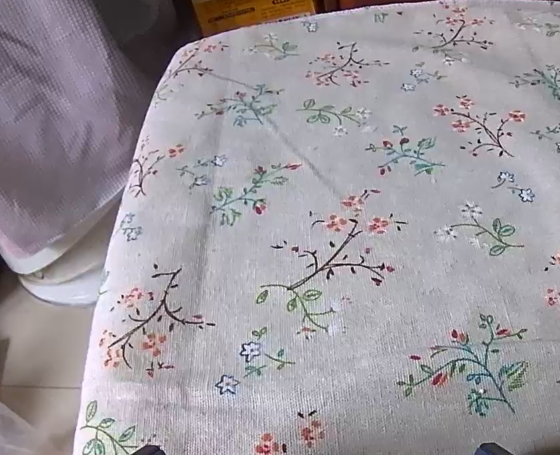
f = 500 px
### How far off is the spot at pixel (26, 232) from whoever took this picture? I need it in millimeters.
525 millimeters

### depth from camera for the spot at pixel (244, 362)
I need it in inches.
7.9 inches

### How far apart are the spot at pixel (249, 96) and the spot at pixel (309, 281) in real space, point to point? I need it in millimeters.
160 millimeters

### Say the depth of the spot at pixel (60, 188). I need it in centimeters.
53.2 centimeters

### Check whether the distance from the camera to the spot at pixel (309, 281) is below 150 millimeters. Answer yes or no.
no

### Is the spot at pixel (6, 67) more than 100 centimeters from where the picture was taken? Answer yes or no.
no

